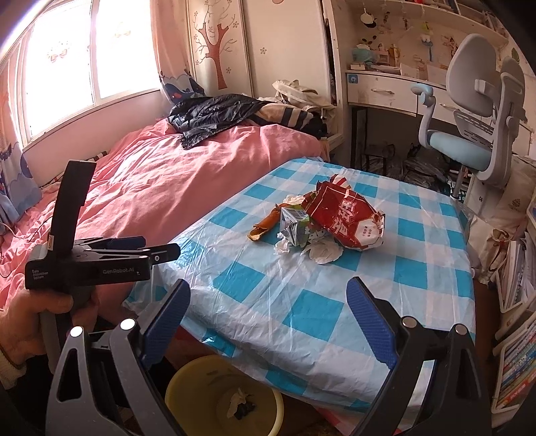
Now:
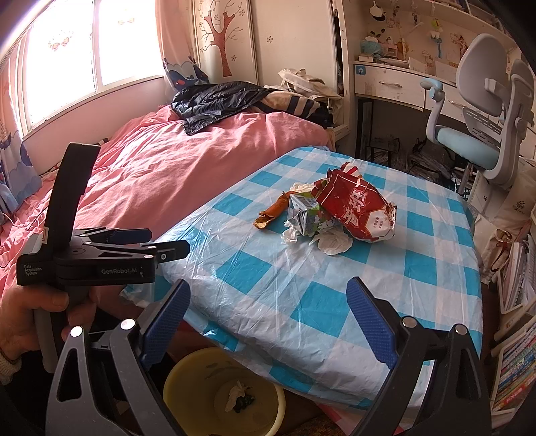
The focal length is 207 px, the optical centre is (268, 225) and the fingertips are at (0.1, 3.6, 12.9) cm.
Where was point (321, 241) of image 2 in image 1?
[312, 251]
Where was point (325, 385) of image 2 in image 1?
[317, 386]
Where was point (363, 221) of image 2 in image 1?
[352, 230]
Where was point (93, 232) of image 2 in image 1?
[93, 241]
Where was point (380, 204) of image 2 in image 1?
[368, 213]
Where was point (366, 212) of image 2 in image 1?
[355, 222]
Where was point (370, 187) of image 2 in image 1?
[359, 198]
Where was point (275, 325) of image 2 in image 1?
[268, 331]
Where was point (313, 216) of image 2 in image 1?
[303, 227]
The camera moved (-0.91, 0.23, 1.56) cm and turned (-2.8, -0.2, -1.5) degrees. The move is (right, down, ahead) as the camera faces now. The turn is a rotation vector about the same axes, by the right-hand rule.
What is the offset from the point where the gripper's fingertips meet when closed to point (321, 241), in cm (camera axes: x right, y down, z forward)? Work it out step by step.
Same point in image 1: (312, 251)
Lens distortion: small
With the camera's turn undone = (312, 251) rotated by (2.8, 0.2, 1.5) degrees = (312, 242)
Disparity in x = 312 − 321 = -9 px, too small to triangulate
Estimated depth ≈ 27.8 cm
Right of the camera ≈ 7.3 cm
Down from the camera ≈ 2.2 cm
From the fingertips = (right, down, depth) − fingertips = (7.3, 2.2, 27.8) − (0.1, 3.6, 12.9) = (7.2, -1.4, 14.9) cm
Between the fingers? no
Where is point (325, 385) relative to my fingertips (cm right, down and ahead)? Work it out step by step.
Same point in image 1: (317, 386)
Lens distortion: too large to triangulate
Estimated depth ≈ 15.2 cm
Right of the camera ≈ 5.6 cm
Down from the camera ≈ 15.7 cm
From the fingertips = (right, down, depth) − fingertips = (5.6, 15.7, 15.2) − (0.1, 3.6, 12.9) = (5.5, 12.1, 2.3) cm
Between the fingers? no
